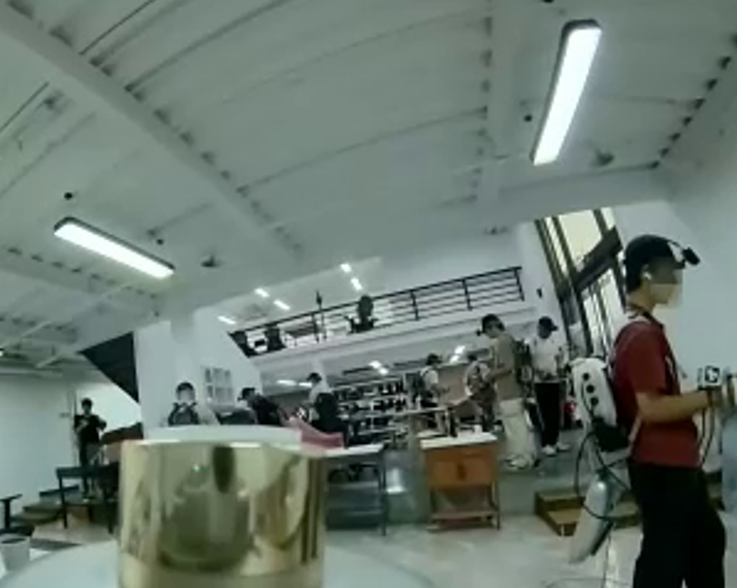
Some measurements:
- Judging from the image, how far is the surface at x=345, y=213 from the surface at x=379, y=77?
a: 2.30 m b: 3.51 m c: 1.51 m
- c
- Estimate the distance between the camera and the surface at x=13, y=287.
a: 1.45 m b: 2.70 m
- b
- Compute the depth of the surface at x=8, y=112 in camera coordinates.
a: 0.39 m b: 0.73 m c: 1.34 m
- c
